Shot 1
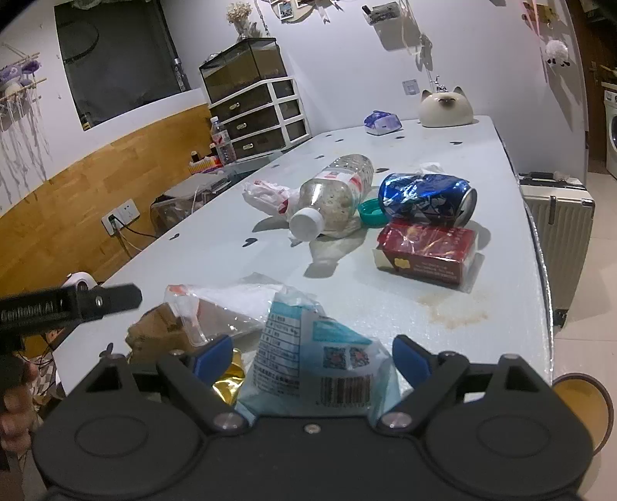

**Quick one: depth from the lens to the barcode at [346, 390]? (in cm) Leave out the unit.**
11.8

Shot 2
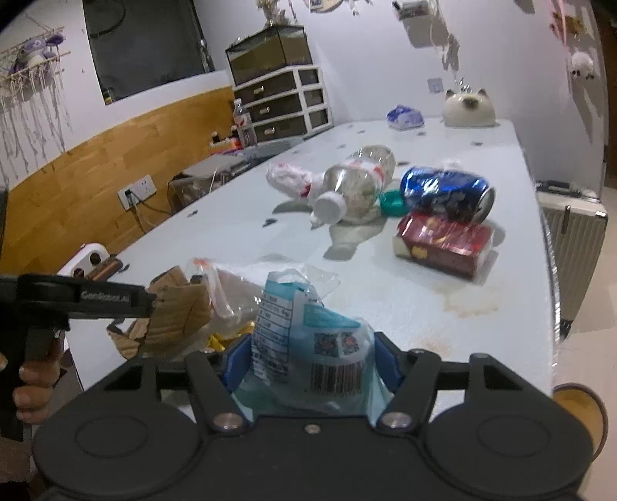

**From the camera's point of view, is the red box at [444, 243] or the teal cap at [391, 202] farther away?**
teal cap

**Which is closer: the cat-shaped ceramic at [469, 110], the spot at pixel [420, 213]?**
spot at pixel [420, 213]

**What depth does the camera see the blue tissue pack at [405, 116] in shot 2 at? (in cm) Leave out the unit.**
77.0

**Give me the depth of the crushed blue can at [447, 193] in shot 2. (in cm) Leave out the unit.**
25.5

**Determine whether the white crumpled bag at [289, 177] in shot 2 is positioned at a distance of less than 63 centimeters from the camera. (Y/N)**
Y

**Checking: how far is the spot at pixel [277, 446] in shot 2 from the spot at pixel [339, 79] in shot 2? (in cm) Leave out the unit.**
126.9

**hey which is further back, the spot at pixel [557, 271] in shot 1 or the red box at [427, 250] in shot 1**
spot at pixel [557, 271] in shot 1

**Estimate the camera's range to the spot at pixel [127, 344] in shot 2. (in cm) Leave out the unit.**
20.0

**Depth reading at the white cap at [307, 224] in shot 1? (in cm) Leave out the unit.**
28.4

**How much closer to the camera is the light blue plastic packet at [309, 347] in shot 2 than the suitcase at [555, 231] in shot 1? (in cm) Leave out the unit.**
56.9

